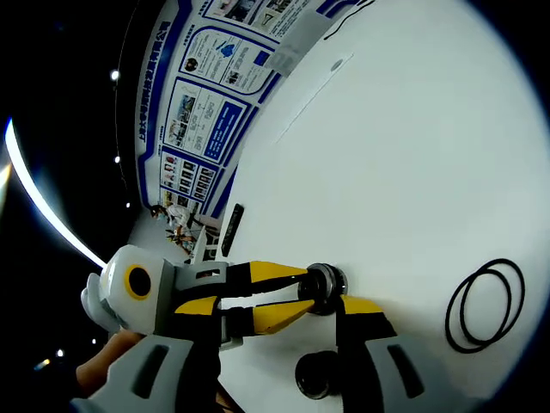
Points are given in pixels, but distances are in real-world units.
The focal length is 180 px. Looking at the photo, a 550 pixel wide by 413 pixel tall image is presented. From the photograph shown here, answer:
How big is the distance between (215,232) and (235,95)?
1.662 metres

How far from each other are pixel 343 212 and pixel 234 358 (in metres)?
0.313

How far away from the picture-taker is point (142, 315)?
9.1 cm

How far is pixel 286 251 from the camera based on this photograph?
9.05 inches

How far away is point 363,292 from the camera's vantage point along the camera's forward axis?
11.3 cm

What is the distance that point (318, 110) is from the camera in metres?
0.293

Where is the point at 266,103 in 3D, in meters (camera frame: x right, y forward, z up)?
(-0.138, 1.884, 1.303)

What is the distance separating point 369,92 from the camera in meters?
0.173

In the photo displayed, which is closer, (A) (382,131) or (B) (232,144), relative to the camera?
(A) (382,131)

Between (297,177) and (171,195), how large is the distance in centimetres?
363.9

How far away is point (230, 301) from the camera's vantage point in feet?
1.178

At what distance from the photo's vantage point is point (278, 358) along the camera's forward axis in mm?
157

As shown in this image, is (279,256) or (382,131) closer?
(382,131)

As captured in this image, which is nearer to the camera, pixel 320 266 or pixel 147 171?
pixel 320 266

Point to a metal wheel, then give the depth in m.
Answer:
(325, 279), 0.130 m

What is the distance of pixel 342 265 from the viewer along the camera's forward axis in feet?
0.465

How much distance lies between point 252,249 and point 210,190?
3004 millimetres

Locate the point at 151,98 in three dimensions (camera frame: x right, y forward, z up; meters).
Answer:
(-1.686, 1.619, 1.529)
